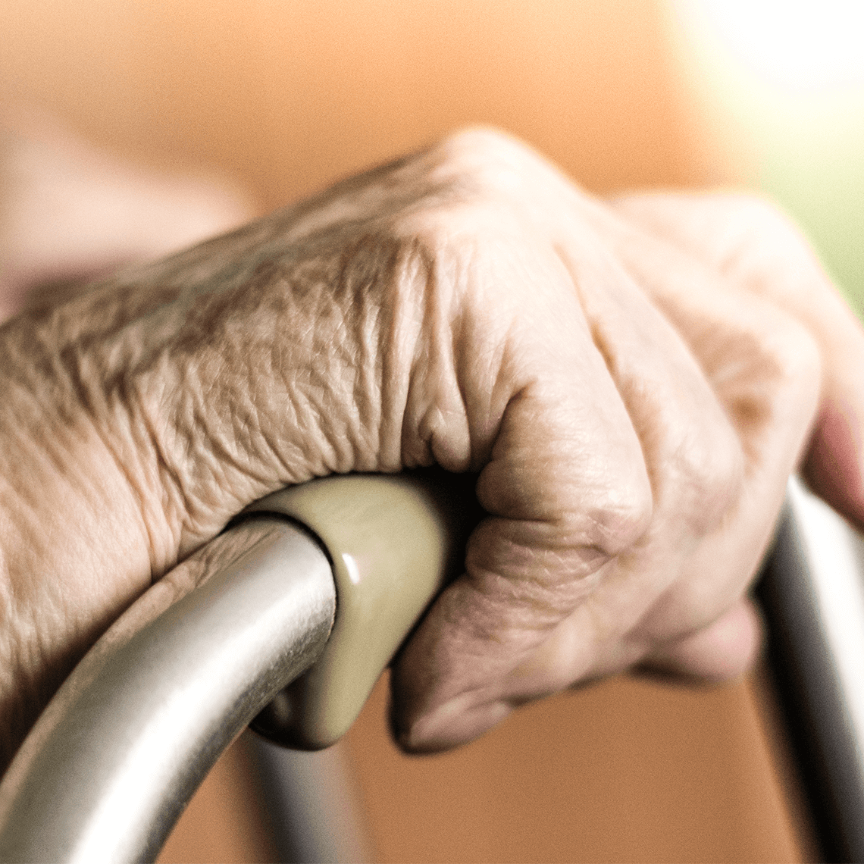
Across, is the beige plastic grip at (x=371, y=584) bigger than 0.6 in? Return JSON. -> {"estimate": true}
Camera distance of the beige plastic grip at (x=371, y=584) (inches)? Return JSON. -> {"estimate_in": 7.8}
